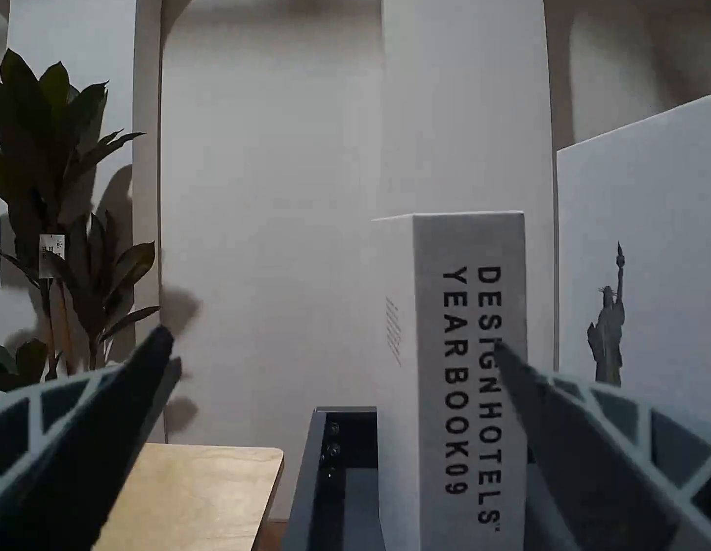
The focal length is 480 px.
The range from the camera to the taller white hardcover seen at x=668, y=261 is 0.2 m.
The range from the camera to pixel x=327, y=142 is 1.6 m.
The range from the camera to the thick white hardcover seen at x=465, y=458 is 0.2 m.
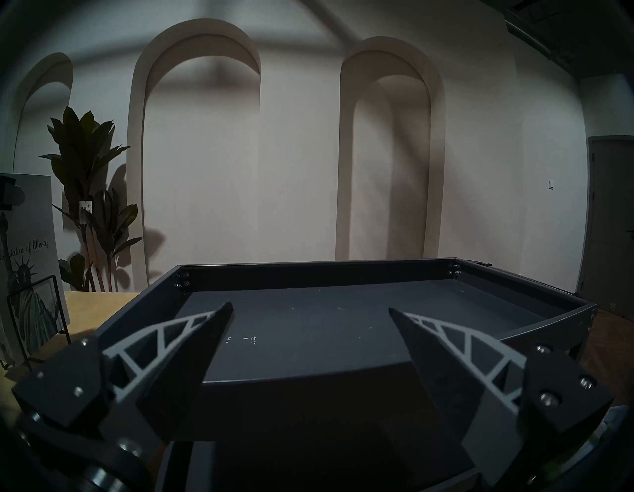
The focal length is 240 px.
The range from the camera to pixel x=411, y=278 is 0.6 m.
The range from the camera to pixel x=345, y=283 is 0.5 m.
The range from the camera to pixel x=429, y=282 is 0.6 m.
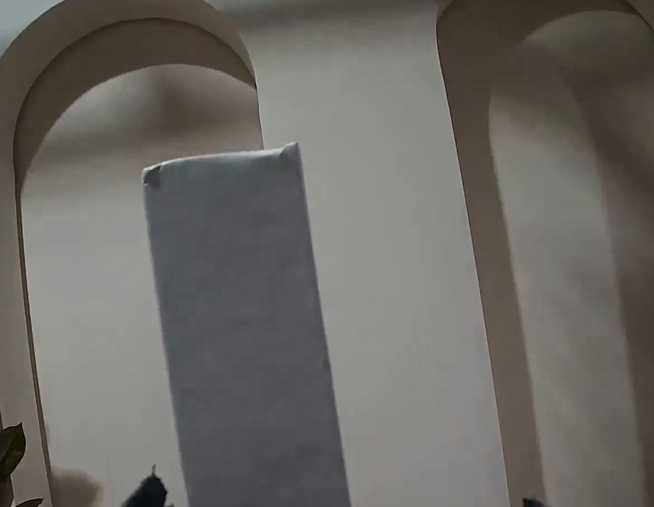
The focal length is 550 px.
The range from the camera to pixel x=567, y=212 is 1.6 m.
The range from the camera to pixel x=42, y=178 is 1.7 m.
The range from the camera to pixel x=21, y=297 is 1.6 m.
